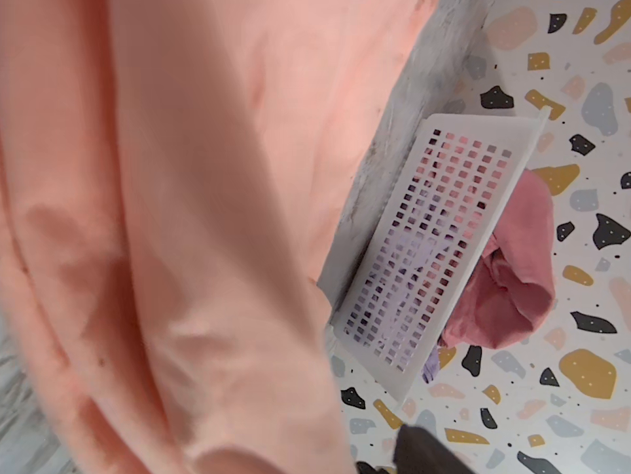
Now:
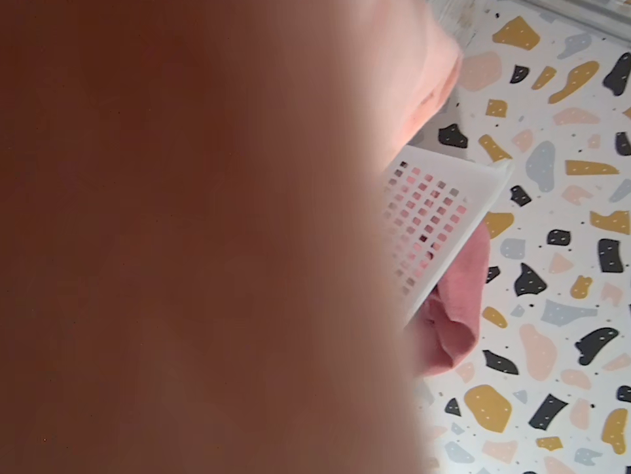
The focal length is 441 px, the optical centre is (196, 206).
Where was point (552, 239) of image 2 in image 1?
[626, 183]
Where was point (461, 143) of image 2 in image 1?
[507, 103]
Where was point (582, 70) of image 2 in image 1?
[625, 3]
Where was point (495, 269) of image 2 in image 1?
[568, 225]
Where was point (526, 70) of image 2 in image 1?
[563, 16]
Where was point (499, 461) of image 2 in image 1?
[612, 430]
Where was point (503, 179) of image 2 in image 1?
[540, 125]
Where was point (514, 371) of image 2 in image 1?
[611, 330]
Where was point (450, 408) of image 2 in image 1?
[545, 379]
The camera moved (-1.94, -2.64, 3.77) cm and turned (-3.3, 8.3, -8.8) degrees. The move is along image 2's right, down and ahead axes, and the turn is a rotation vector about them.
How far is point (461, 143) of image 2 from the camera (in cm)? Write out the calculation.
Same point in image 1: (507, 103)
Lens distortion: small, but non-square pixels can throw off triangulation
Depth by eye: about 65.6 cm
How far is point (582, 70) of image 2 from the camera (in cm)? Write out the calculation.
Same point in image 1: (625, 3)
Lens distortion: small, but non-square pixels can throw off triangulation
Depth by eye: about 59.6 cm
